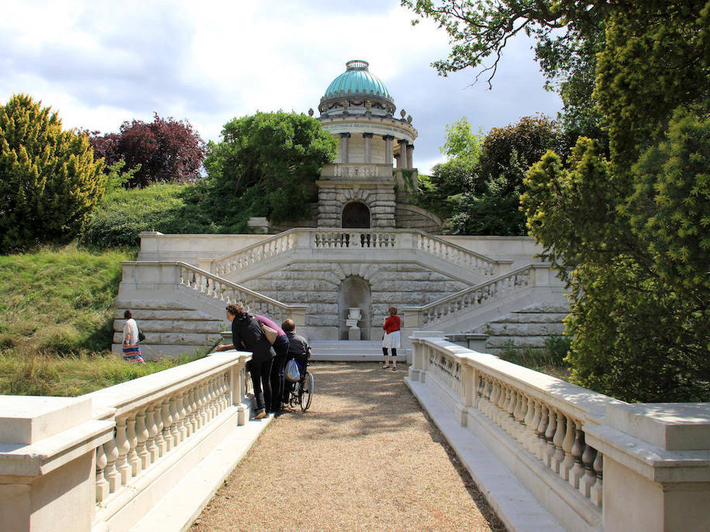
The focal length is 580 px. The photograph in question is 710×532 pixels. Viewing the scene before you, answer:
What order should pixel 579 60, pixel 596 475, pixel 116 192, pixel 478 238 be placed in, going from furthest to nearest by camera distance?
pixel 116 192 → pixel 478 238 → pixel 579 60 → pixel 596 475

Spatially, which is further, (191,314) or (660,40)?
(191,314)

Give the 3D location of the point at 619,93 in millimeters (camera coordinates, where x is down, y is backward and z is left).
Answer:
(-1792, -6028, -2735)

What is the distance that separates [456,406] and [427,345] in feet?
11.1

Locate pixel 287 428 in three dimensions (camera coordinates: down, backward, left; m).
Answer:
(2.15, -7.61, 0.90)

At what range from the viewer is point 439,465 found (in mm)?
5988

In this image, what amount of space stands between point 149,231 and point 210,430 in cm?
1887

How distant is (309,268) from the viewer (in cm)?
1969

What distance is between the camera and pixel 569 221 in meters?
5.97

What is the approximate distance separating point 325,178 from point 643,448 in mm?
26756

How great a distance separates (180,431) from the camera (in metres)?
5.27

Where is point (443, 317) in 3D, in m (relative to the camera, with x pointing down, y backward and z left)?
(1.50, -16.80, -2.56)

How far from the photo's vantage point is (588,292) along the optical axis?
6163mm

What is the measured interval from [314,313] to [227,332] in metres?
6.66

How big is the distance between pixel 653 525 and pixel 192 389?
4224 mm

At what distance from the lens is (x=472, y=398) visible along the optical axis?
24.2 feet

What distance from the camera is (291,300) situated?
756 inches

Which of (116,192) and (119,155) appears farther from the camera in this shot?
(119,155)

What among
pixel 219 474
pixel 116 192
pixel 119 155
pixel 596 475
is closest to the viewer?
pixel 596 475

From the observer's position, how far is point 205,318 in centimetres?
1660

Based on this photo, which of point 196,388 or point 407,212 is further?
point 407,212

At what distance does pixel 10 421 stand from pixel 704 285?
4.62 meters

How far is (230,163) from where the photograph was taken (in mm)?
30630
